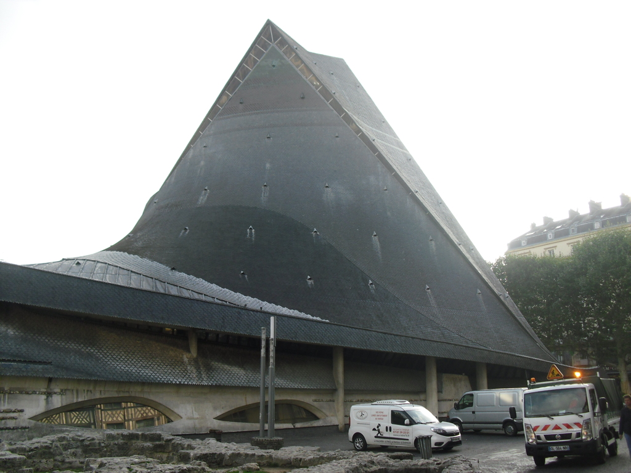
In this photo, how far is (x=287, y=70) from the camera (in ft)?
112

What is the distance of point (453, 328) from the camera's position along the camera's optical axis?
26.4 m

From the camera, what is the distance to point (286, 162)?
29219mm

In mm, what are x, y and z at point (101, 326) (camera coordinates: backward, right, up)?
(-17391, -6671, -2801)

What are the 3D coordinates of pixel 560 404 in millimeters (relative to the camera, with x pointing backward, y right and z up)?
(-11695, 5147, -3528)

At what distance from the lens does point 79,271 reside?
2138cm

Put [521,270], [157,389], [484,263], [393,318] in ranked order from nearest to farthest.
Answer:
[157,389], [393,318], [484,263], [521,270]

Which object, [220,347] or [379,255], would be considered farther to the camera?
[379,255]

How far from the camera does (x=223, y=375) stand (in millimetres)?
19109

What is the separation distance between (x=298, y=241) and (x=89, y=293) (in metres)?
11.3

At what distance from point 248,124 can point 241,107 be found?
179cm

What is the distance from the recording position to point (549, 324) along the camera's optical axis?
139 ft

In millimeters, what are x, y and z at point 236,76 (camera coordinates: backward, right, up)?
(-36812, -5237, 10616)

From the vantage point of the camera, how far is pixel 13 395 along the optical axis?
562 inches

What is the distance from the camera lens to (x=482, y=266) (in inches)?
1277

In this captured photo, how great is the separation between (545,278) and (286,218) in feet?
83.9

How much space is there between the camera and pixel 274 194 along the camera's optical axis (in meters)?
27.6

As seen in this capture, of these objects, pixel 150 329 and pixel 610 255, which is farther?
pixel 610 255

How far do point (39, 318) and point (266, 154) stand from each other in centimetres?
1590

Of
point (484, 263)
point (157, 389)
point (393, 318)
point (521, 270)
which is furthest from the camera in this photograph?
point (521, 270)

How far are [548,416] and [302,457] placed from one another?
5282 millimetres

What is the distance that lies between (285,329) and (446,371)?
10608 millimetres

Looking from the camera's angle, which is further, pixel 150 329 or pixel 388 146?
pixel 388 146
